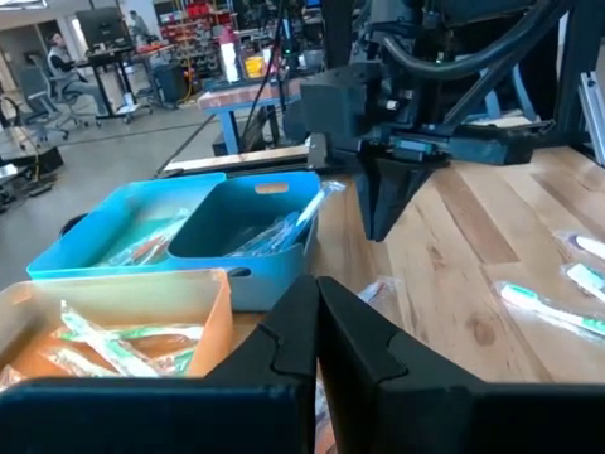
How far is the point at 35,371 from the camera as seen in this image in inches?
14.84

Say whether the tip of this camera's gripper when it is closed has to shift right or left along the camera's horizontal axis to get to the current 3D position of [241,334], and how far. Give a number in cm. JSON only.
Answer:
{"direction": "left", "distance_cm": 6.4}

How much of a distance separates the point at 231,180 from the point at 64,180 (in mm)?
3947

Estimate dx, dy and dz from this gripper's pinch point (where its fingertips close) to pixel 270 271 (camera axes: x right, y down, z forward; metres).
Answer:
(-0.034, 0.022, 0.276)

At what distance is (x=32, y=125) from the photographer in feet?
16.209

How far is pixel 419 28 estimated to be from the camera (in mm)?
263

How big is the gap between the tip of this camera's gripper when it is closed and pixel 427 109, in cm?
19.9

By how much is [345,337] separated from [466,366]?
0.993 ft

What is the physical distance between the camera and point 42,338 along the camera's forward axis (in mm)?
421

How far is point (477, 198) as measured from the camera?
57.5cm

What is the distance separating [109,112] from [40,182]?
1858 mm

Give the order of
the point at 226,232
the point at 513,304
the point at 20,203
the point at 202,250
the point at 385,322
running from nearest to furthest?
the point at 385,322
the point at 513,304
the point at 202,250
the point at 226,232
the point at 20,203

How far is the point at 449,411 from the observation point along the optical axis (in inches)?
1.60

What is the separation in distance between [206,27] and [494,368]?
568.7 centimetres

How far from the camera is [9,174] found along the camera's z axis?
357.7 cm

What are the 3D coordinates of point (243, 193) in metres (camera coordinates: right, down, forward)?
(-0.083, -0.046, 0.567)

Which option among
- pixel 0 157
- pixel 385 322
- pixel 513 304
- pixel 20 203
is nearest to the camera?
pixel 385 322

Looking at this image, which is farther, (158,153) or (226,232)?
(158,153)

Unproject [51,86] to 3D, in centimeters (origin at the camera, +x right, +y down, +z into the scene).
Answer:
(-326.8, -182.6, 507.6)

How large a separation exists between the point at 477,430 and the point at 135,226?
26.60 inches

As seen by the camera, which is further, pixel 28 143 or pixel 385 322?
pixel 28 143

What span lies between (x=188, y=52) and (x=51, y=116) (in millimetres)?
1993

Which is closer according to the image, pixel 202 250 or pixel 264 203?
pixel 202 250

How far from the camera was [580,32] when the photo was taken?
23.81 inches

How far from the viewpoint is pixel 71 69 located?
16.630 ft

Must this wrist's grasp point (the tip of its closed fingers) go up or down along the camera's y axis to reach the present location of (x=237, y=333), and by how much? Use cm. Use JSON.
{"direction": "down", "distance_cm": 8.6}

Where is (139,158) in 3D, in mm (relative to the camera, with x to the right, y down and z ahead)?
(-1659, -696, 4038)
